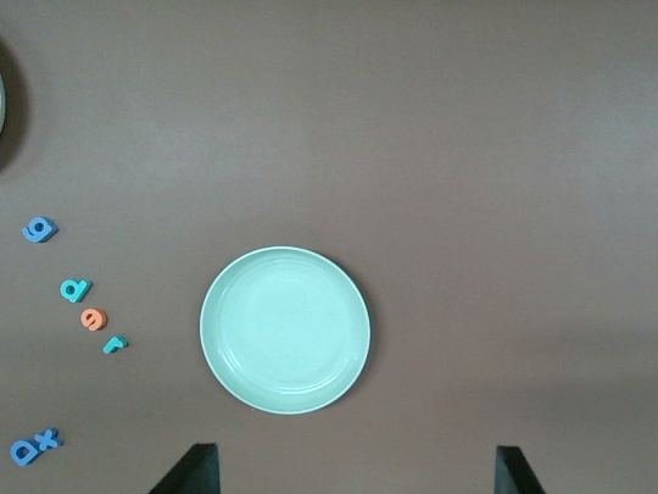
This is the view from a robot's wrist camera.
1. For my lab report, what is the width of the plate at pixel (x=285, y=326) in centimeters? Tell me briefly.
Looks like 19.8 cm.
